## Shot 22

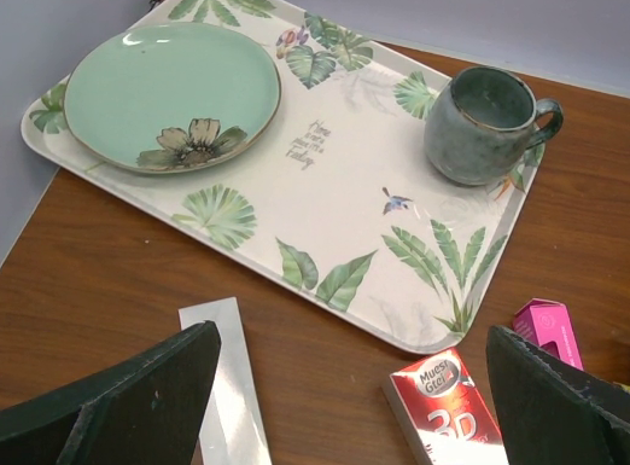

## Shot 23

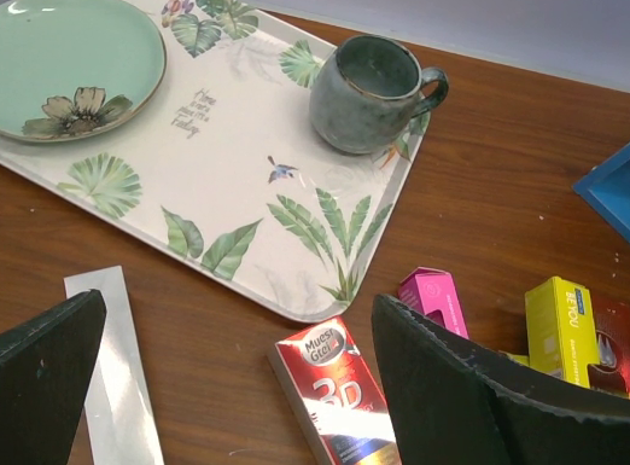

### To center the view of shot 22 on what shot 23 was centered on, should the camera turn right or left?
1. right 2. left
1. right

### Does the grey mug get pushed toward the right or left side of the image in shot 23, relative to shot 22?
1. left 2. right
1. left

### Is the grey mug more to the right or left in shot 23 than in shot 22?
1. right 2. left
2. left

